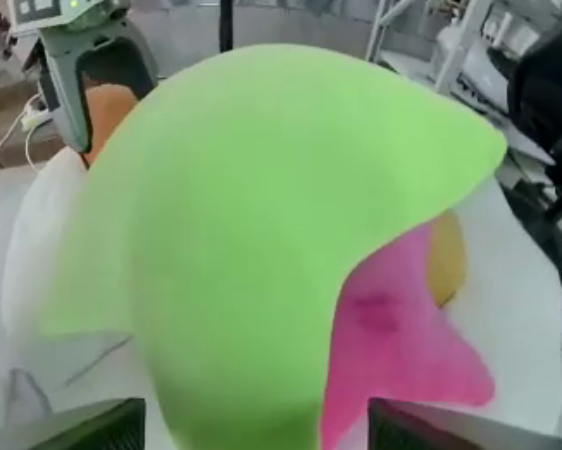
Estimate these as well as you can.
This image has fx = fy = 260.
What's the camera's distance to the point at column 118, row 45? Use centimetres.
~21.7 centimetres
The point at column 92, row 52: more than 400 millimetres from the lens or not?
no
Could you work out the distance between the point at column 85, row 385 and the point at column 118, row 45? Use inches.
~14.2 inches
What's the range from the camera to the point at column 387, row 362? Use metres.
~0.180 metres
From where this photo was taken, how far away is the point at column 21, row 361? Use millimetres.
~207 millimetres
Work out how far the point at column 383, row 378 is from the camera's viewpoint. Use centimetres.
~17.6 centimetres
